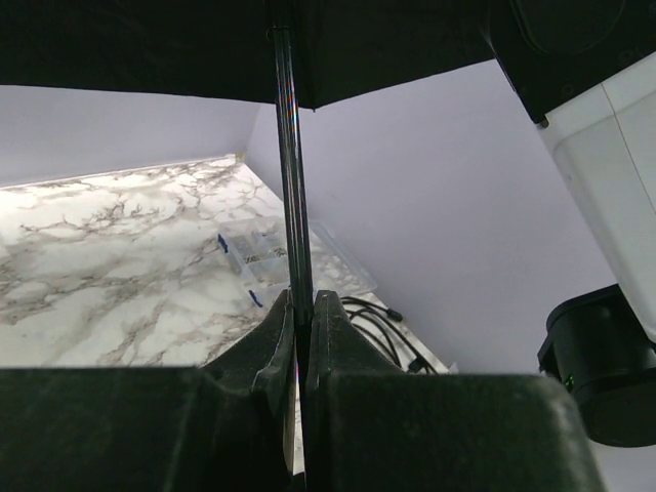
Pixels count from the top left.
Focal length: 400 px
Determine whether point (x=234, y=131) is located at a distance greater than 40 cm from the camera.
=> Yes
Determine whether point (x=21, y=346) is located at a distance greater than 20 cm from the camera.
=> Yes
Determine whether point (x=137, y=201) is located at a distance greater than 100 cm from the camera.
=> No
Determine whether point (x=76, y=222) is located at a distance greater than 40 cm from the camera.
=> Yes
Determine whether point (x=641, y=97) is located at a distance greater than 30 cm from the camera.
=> No
